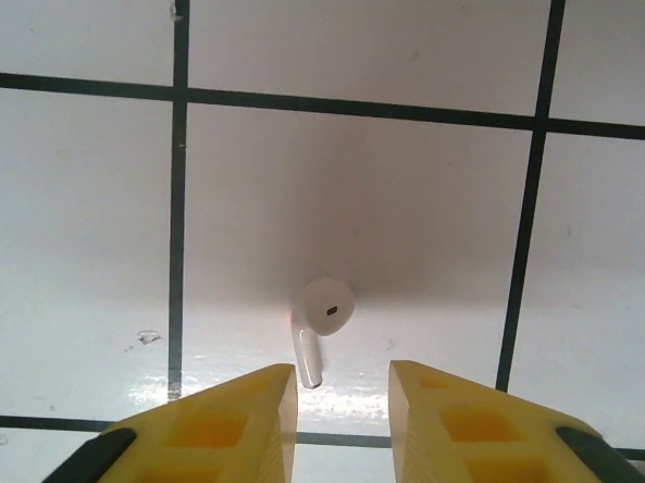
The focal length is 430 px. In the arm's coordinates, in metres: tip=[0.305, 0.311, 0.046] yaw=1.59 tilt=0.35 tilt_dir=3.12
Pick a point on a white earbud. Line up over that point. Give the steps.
White earbud: at (318, 326)
Going straight down, the gripper lands at: (340, 329)
Error right in the picture ≈ -0.007 m
Error up in the picture ≈ 0.001 m
Picture right, in the arm's axes = (cos(yaw), sin(yaw)) = (cos(1.59), sin(1.59)) = (-0.019, 1.000)
Picture up, in the arm's axes = (-sin(yaw), cos(yaw)) = (-1.000, -0.019)
Move = error right × picture right + error up × picture up = -0.007 × (-0.019, 1.000) + 0.001 × (-1.000, -0.019) = (-0.001, -0.007) m
New position = tip + move = (0.305, 0.311) + (-0.001, -0.007) = (0.304, 0.304) m
Length of the move = √((-0.001)² + (-0.007)²) = 0.007 m
Lined up already (within 0.02 m)? 0.007 < 0.02, so yes
